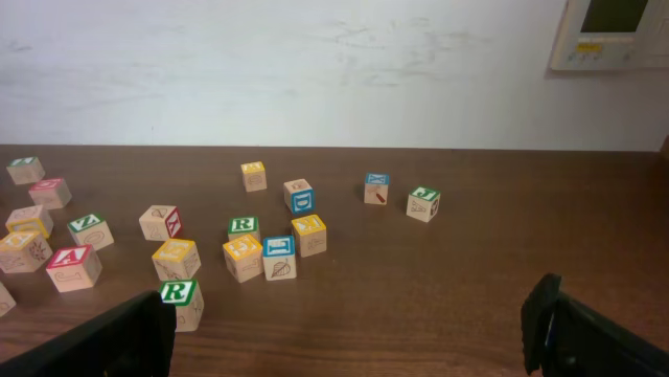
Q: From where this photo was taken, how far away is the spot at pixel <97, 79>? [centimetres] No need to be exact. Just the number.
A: 58
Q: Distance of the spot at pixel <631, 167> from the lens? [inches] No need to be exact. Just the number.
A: 22
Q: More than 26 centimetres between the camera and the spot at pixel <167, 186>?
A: Yep
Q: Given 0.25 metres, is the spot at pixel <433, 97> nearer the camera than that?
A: Nope
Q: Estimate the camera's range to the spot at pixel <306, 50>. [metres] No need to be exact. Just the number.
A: 0.54
